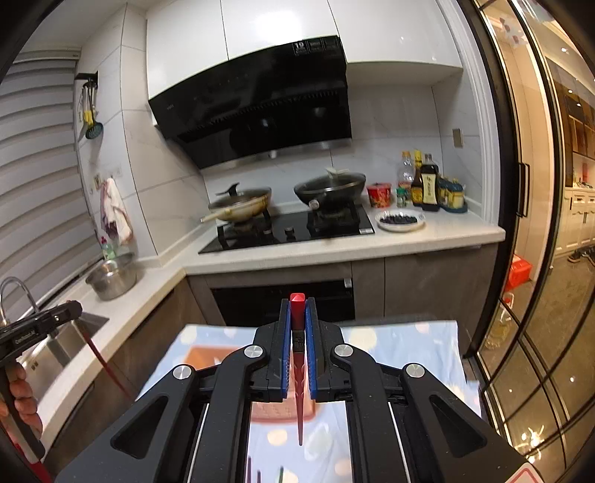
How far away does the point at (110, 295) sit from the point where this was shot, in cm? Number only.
69.3
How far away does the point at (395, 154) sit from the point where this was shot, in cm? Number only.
112.2
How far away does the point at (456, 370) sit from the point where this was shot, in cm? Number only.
32.2
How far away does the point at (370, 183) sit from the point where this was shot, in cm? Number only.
120.8
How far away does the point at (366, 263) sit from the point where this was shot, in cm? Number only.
77.9
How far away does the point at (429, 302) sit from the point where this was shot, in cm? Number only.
81.1
